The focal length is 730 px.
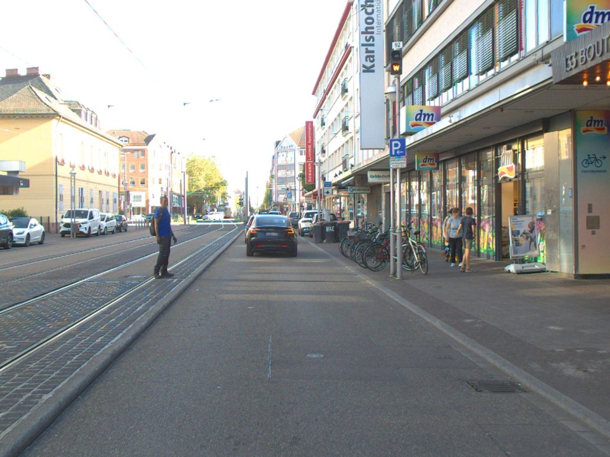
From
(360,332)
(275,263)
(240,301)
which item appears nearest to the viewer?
(360,332)

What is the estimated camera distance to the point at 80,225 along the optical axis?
50261 millimetres

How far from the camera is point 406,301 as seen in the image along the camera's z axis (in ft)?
43.1

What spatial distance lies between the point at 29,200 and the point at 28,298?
152ft

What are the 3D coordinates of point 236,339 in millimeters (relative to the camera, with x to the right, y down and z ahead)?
(-867, 1329, 9162)

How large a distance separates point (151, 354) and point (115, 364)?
2.73 feet

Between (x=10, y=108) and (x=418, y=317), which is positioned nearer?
(x=418, y=317)

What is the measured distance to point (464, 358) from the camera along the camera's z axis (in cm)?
822

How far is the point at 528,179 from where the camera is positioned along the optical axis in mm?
18631

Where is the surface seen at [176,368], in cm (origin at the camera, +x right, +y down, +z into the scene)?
(-131, 136, 740)

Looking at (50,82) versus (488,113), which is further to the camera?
(50,82)

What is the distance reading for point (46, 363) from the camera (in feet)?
23.8

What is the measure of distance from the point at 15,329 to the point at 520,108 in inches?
428

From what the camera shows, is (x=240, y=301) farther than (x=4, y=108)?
No

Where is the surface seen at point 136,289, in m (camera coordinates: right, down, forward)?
(-3.36, 1.16, 14.44)

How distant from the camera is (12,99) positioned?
70.0m

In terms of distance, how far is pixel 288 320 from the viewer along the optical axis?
1083 cm

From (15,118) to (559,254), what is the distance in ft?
162

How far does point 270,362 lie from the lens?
774 cm

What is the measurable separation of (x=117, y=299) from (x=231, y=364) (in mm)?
5778

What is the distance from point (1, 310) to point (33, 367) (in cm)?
496

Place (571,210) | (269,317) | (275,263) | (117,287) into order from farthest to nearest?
(275,263), (571,210), (117,287), (269,317)

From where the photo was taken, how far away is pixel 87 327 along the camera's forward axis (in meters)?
9.58
